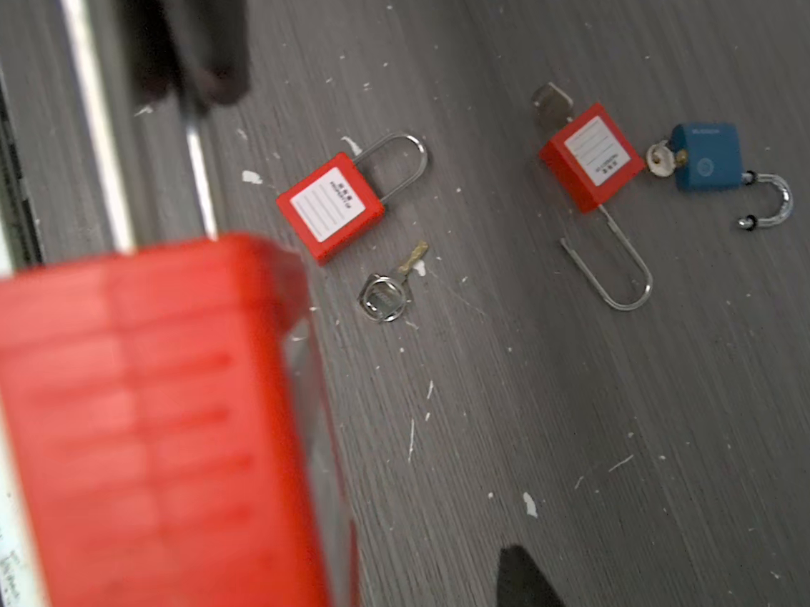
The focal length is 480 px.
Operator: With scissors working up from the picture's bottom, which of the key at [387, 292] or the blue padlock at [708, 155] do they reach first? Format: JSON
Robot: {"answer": "the key"}
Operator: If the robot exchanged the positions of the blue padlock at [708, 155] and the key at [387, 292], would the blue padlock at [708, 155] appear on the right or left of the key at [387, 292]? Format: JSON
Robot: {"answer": "left"}
